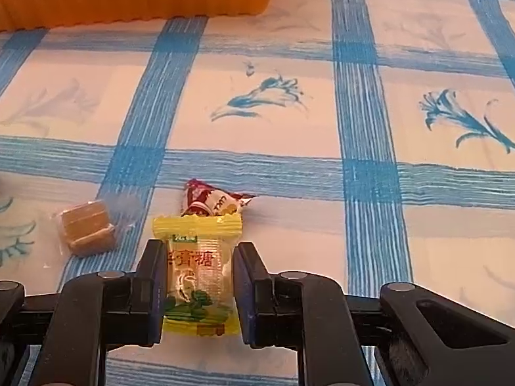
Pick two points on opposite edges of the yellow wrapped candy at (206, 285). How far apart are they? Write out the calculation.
Real size ≈ 3.8 cm
Opposite edges: (195, 214), (214, 337)
Size in pixels = √((214 − 195)² + (337 − 214)²) = 124 px
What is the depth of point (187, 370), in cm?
16.4
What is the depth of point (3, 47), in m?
0.332
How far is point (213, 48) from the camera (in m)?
0.313
